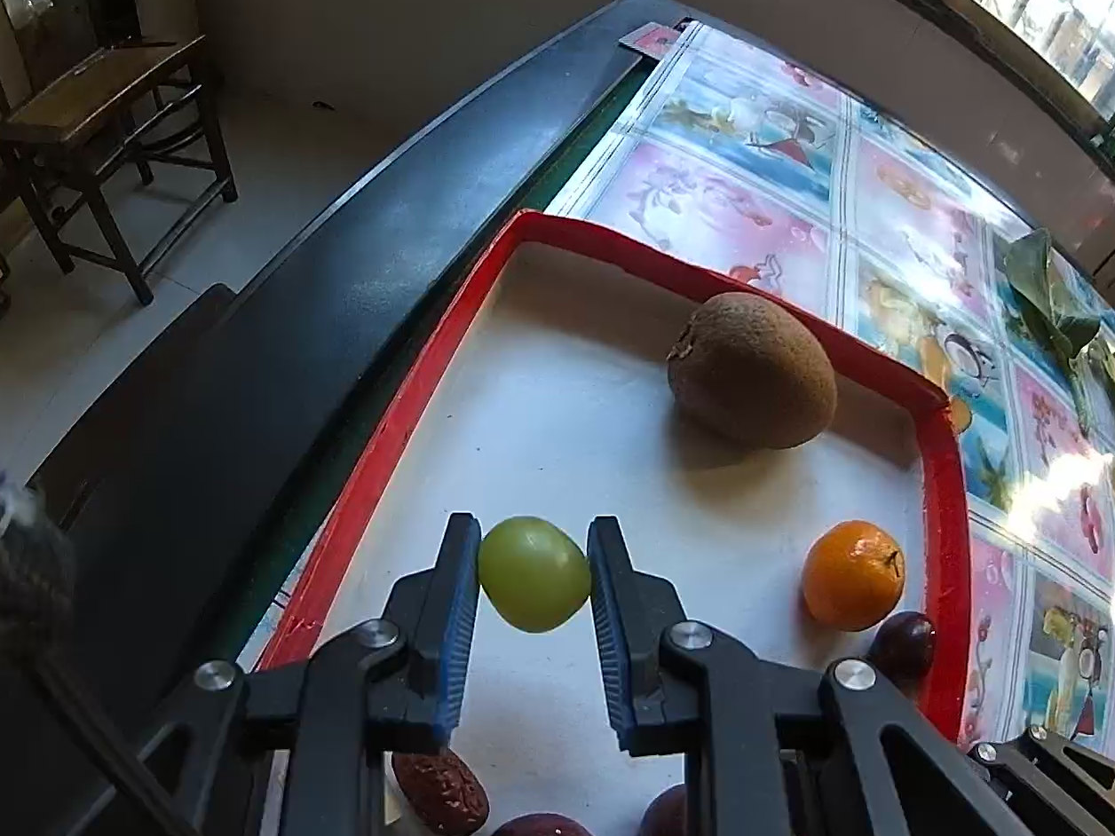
Query: Sorting the green grape seen at [532, 564] and the kiwi seen at [749, 372] by pixel row counted from the top, largest first, which ends up first in the list: the kiwi seen at [749, 372] or the green grape seen at [532, 564]?
Result: the green grape
Query: Which way would a fan aimed from the green grape seen at [532, 564] at the kiwi seen at [749, 372] push the air, right or left as seen by the camera?
Result: right
Query: Assuming the lens faces north, is the kiwi seen at [749, 372] east or west of the green grape seen at [532, 564]?
Result: east
Query: Placing ten identical items end to end, which would make the longer row: ten of the green grape seen at [532, 564] or the kiwi seen at [749, 372]?
Result: the kiwi
